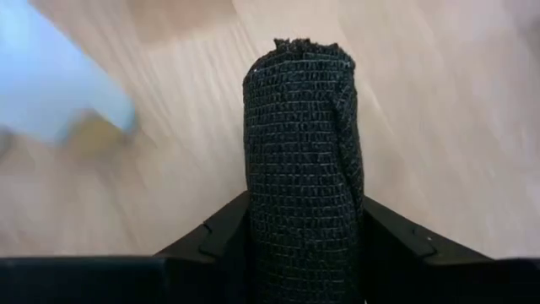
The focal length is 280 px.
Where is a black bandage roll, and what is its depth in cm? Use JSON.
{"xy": [304, 152], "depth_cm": 7.6}
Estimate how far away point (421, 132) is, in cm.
13.6
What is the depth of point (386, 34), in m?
0.145
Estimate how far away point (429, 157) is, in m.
0.134
